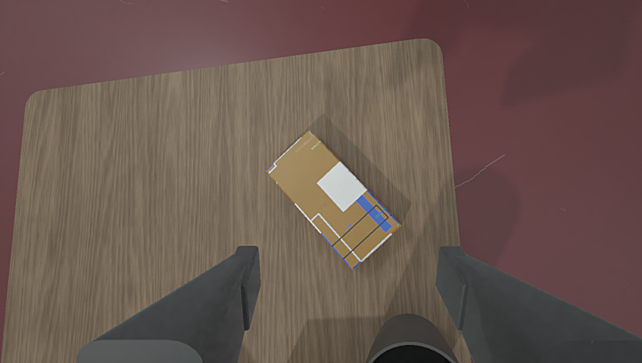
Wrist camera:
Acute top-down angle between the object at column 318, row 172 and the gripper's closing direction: 48 degrees
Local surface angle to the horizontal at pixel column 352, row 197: 0 degrees
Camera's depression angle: 75 degrees
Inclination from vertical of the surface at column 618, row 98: 90 degrees
